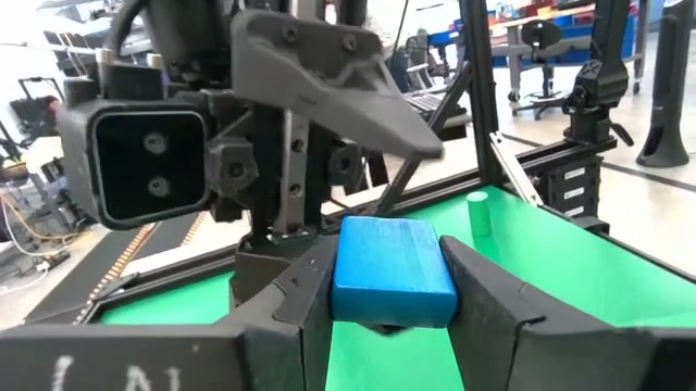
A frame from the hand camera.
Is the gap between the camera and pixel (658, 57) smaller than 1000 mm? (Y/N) N
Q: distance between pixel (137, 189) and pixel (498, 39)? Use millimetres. roughly 4419 mm
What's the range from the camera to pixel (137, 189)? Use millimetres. About 136 mm.
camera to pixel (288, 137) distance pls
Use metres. Somewhere near 0.153 m.
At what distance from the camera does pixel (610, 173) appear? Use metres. Roughly 2.296 m from the viewpoint.
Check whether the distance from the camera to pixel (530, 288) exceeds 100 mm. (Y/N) N
